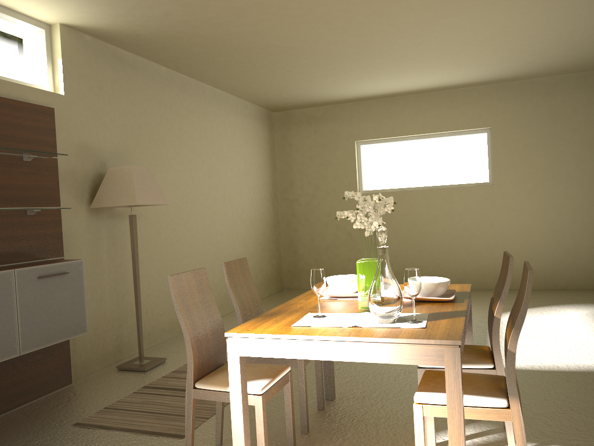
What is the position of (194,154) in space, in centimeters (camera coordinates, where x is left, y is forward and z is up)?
(124, 623, 83)

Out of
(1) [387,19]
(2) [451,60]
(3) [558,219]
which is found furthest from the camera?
(3) [558,219]

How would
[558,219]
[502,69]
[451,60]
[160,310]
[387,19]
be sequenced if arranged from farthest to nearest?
[558,219] → [502,69] → [451,60] → [160,310] → [387,19]

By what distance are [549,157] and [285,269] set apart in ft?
14.3

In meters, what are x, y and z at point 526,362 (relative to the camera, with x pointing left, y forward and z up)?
(-1.84, 4.12, -1.12)

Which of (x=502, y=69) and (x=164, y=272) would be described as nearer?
(x=164, y=272)

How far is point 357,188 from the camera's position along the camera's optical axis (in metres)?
8.21

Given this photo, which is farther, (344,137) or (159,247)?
(344,137)

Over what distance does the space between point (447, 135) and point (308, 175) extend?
2264 mm

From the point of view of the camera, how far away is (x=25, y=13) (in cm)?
408

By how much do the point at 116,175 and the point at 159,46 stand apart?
56.7 inches

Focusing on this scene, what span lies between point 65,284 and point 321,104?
5.47m

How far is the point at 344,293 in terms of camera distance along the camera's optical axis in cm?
293

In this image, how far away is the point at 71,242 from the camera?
433cm

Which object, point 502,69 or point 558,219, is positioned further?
point 558,219

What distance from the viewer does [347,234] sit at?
327 inches

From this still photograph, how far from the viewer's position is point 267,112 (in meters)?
8.38

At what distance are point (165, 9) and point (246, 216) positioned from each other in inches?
147

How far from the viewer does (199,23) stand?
4498 mm

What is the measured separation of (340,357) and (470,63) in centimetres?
522

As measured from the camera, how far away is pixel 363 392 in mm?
3649

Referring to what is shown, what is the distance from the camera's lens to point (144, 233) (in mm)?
5249

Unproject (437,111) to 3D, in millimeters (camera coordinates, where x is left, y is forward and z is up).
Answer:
(-2108, 7741, 1672)
